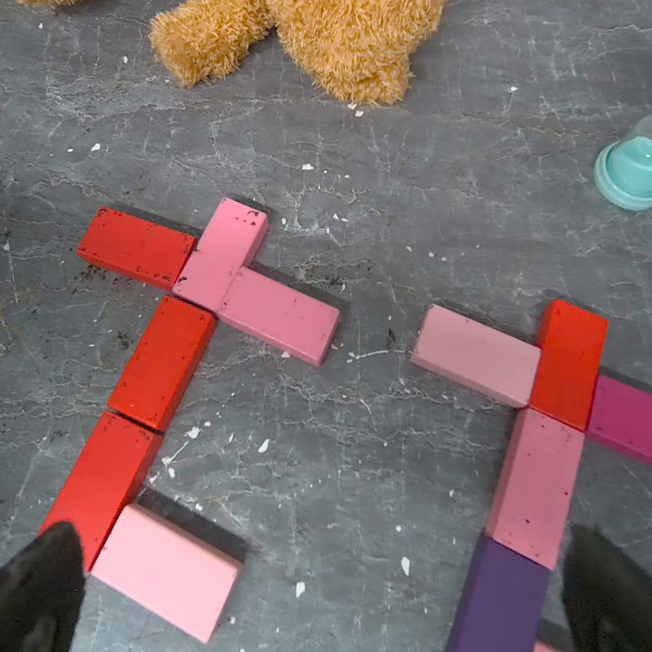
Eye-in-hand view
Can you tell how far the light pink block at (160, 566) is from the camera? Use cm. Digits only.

21.7

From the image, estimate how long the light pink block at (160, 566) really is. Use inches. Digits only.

2.3

